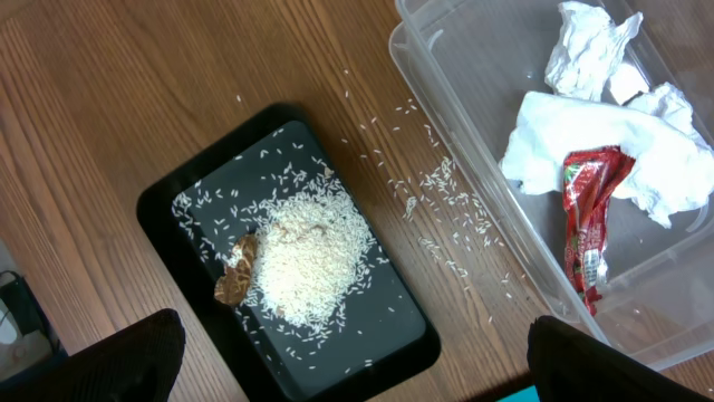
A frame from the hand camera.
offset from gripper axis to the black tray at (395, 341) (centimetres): right by 4 / down by 21
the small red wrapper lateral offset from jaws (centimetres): right by 20
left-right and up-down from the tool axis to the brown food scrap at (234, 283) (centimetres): left by 12 / down by 15
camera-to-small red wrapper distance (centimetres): 29
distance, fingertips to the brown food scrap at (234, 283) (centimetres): 28
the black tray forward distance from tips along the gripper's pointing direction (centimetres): 19
